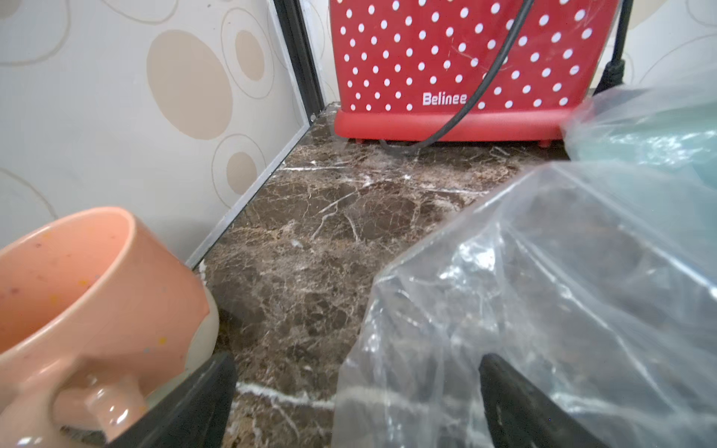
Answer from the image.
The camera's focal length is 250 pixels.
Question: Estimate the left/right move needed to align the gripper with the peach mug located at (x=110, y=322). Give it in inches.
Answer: 4.2 in left

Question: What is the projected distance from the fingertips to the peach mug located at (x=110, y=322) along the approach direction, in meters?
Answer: about 0.016 m

